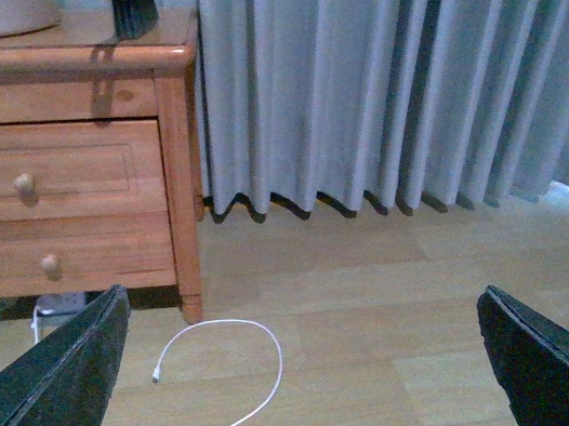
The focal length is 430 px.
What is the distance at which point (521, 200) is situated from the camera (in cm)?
122.9

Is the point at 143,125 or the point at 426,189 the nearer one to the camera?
the point at 143,125

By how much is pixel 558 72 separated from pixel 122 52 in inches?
35.76

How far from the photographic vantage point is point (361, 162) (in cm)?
99.4

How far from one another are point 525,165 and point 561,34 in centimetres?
30.2

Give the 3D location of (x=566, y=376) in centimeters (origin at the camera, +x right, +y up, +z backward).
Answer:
(4.9, -2.9, -7.8)

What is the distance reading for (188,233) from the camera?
67.2 cm

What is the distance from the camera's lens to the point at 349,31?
2.853 feet

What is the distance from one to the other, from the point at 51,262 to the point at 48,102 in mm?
252

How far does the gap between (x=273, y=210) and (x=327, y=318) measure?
15.94 inches

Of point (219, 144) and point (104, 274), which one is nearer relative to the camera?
point (104, 274)

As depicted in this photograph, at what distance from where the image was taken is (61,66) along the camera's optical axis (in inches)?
19.69

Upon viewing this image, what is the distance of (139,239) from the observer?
0.67 metres

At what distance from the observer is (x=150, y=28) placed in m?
0.62

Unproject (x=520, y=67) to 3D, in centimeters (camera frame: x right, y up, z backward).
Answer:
(51.0, 31.5, -94.1)

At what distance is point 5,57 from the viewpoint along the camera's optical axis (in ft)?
1.60

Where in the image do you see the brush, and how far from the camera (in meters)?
(119, 0), 0.552 meters

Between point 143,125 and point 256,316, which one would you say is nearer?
point 143,125

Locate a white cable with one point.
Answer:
[279,351]
